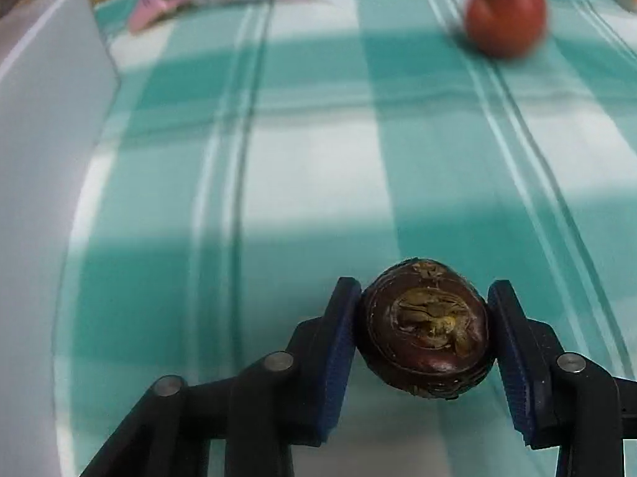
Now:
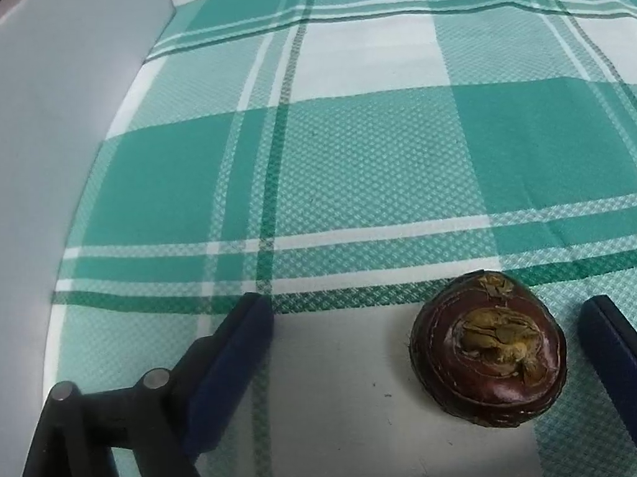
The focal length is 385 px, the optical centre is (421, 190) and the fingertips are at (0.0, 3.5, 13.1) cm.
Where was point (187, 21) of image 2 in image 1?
[133, 99]
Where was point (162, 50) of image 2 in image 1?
[110, 144]
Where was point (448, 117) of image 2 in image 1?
[388, 247]
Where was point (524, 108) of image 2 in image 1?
[457, 235]
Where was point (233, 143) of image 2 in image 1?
[194, 277]
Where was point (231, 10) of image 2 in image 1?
[177, 89]
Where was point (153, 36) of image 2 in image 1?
[100, 118]
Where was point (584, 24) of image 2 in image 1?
[527, 113]
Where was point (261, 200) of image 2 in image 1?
[230, 337]
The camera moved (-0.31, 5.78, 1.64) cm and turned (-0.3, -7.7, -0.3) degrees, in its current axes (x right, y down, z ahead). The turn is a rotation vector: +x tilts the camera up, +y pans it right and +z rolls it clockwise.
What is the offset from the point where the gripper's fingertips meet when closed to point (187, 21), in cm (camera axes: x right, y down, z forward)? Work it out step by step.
In image 1: (133, 99)
Lens distortion: too large to triangulate
Depth ≈ 23.8 cm
Right of the camera ≈ -18.3 cm
Down from the camera ≈ -13.2 cm
From the fingertips = (right, down, depth) − fingertips = (-18.3, -13.2, 23.8) − (0.0, 3.5, 13.1) = (-18.3, -16.7, 10.7) cm
Would the fingertips close on that exact spot? no
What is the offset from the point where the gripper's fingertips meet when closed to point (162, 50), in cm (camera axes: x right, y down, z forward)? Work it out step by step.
In image 1: (110, 144)
Lens distortion: too large to triangulate
Depth ≈ 21.4 cm
Right of the camera ≈ -18.4 cm
Down from the camera ≈ -9.9 cm
From the fingertips = (right, down, depth) − fingertips = (-18.4, -9.9, 21.4) − (0.0, 3.5, 13.1) = (-18.4, -13.4, 8.3) cm
Would the fingertips close on that exact spot? no
